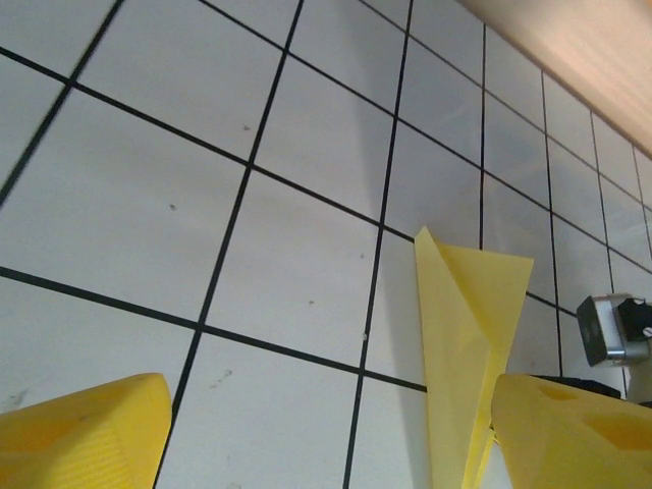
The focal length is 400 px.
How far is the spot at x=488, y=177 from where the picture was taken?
I'd say 363 millimetres.
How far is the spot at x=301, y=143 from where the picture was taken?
I'd say 267 millimetres.
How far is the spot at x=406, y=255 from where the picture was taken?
I'd say 286 millimetres.
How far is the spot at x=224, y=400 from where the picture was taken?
I'd say 198 millimetres.
